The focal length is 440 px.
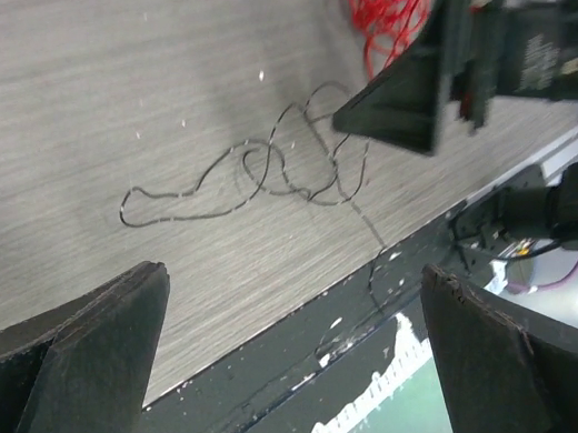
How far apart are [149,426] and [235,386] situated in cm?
6.6

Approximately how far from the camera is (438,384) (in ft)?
1.494

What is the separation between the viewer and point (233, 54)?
0.345 m

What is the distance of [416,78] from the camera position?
26.2 centimetres

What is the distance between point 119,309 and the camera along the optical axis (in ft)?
0.362

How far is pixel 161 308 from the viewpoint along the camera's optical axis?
14.4cm

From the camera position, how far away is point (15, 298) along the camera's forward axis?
0.263 meters

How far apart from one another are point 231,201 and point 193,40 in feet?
0.405

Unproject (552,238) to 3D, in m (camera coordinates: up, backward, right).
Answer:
(-0.023, -0.455, 0.283)

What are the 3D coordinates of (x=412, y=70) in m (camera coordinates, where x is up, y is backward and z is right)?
(0.088, -0.260, 0.074)

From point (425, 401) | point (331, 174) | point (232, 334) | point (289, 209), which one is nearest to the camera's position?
point (232, 334)

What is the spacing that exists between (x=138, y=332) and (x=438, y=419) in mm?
429

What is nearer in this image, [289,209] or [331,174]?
[289,209]

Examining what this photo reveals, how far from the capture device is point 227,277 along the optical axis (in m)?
0.335

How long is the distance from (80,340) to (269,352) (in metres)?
0.275

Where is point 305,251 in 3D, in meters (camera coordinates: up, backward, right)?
(-0.030, -0.373, 0.014)

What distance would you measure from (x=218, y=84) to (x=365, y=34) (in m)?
0.168

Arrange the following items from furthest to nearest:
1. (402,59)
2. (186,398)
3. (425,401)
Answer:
1. (425,401)
2. (186,398)
3. (402,59)

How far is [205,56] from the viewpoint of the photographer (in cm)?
33.3

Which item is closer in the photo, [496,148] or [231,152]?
[231,152]

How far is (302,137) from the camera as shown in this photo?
376mm

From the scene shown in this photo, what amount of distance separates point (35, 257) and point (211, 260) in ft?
0.375

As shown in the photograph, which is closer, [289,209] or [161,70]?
[161,70]
